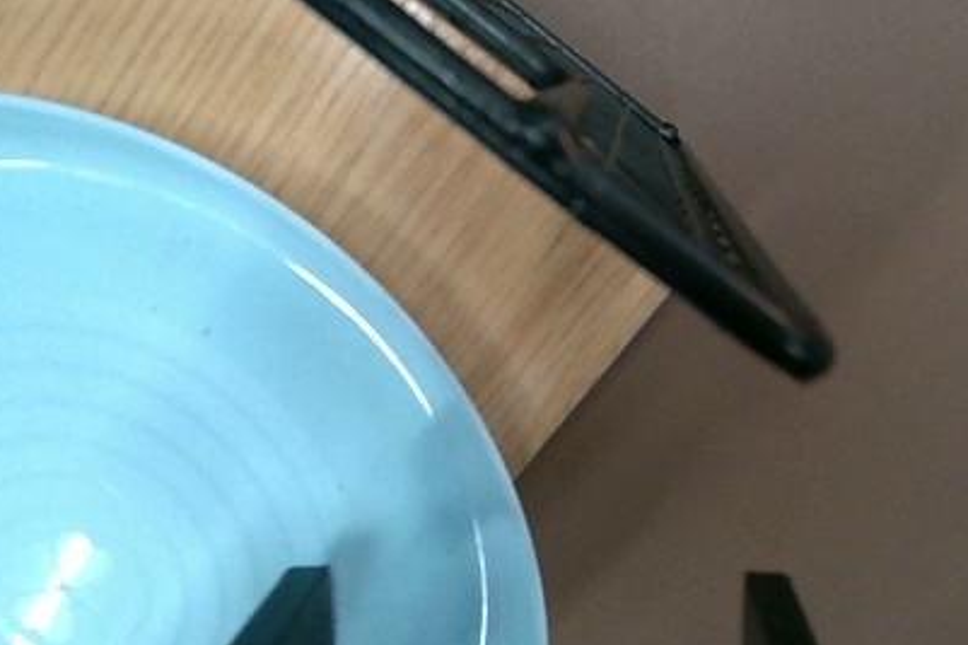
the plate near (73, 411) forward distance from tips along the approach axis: 1 centimetre
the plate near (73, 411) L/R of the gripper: Left
